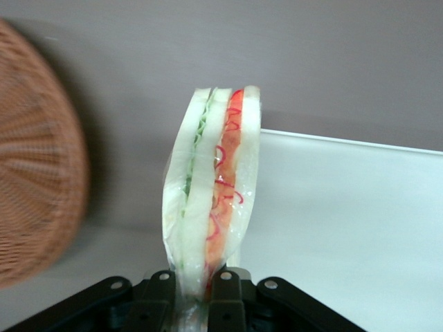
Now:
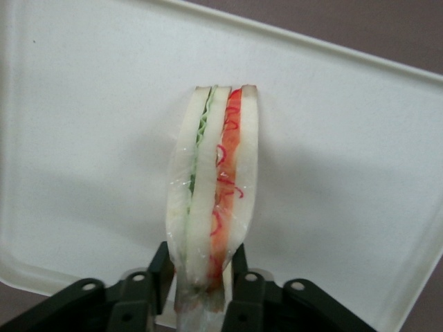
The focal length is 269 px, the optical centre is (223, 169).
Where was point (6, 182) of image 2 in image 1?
hidden
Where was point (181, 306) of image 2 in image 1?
moved
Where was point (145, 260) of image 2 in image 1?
hidden
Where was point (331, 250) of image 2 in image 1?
out of view
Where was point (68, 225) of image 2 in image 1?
hidden
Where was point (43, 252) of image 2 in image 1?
hidden
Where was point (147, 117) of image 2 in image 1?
[315, 208]
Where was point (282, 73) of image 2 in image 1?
[407, 169]
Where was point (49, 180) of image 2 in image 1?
[243, 256]
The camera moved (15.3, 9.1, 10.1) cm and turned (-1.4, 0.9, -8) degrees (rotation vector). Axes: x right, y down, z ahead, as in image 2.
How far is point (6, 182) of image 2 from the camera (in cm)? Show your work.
Match in image 1: hidden, so can't triangulate
Estimated depth ≈ 22.8 cm
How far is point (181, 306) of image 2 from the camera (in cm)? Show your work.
Match in image 1: it moved, so can't triangulate
Estimated depth ≈ 14.2 cm
